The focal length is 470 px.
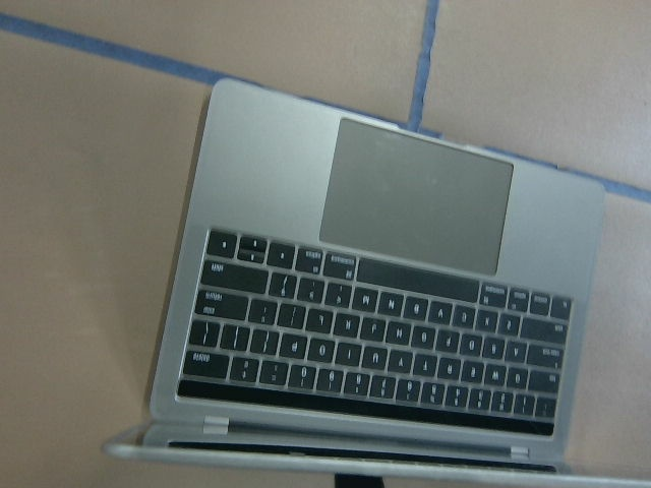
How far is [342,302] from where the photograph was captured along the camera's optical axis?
316mm

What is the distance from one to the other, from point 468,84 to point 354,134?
10.2 cm

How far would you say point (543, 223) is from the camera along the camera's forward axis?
356 millimetres

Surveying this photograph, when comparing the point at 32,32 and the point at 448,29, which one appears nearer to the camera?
the point at 32,32

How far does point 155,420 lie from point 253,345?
74 millimetres

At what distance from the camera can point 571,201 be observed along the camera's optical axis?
0.363 meters

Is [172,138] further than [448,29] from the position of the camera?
No

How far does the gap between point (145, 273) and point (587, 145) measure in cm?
34.5

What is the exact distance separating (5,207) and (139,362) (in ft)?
0.392

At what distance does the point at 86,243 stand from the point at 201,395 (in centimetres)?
11.6

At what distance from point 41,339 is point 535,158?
1.190 feet

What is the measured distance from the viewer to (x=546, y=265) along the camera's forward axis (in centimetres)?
35.7

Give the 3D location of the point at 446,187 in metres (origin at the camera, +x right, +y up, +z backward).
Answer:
(0.085, 0.042, -0.336)

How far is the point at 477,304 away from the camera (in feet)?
1.120

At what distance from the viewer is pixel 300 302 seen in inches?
12.20

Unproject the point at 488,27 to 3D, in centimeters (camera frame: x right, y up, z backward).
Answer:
(12.2, 16.5, -35.6)

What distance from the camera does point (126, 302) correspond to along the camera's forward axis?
29.1 centimetres

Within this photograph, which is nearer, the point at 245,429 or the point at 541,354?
the point at 245,429

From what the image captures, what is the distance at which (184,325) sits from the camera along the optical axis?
0.291 metres

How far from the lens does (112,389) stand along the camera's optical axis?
0.288m

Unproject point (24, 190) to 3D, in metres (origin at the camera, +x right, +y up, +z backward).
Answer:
(-0.177, 0.033, -0.277)
